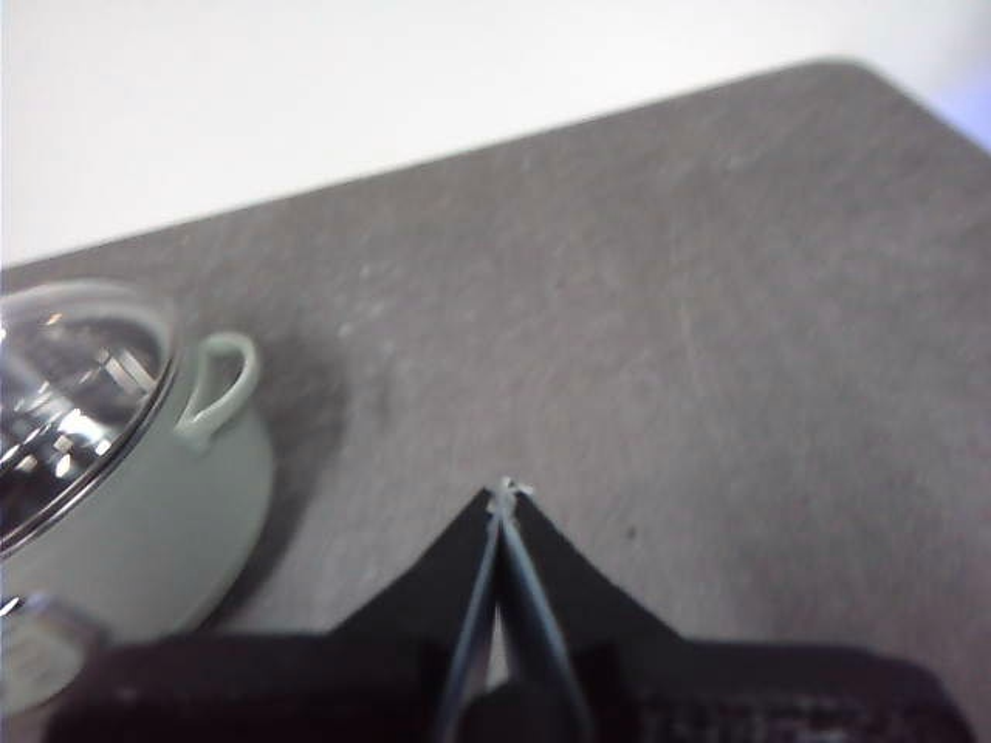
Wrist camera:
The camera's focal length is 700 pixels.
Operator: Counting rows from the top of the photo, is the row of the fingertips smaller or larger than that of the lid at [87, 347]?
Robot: larger
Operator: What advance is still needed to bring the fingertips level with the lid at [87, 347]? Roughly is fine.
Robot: 12 inches
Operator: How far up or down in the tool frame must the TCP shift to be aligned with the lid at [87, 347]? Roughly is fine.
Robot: down by 3 inches
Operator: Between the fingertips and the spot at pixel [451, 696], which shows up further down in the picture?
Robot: the spot at pixel [451, 696]
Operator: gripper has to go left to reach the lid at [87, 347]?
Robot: yes
